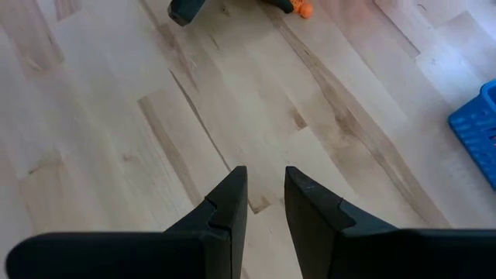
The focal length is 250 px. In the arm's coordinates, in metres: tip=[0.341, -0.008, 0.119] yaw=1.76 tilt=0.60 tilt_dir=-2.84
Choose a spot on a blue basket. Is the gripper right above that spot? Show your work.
Blue basket: pixel (473, 120)
Going straight down, the gripper lands at: (268, 191)
Offset right in the image ~ 0.174 m
Offset up in the image ~ 0.058 m
Image right, in the arm's axes = (cos(yaw), sin(yaw)) = (cos(1.76), sin(1.76)) = (-0.188, 0.982)
Image up, in the arm's axes = (-sin(yaw), cos(yaw)) = (-0.982, -0.188)
Move = offset right * image right + offset up * image up = 0.174 * (-0.188, 0.982) + 0.058 * (-0.982, -0.188) = (-0.090, 0.160) m
New position = tip + move = (0.341, -0.008) + (-0.090, 0.160) = (0.251, 0.152) m
Distance to move = sqrt((-0.090)**2 + 0.160**2) = 0.184 m
Lined up (within 0.02 m)? 0.184 >= 0.02, so no
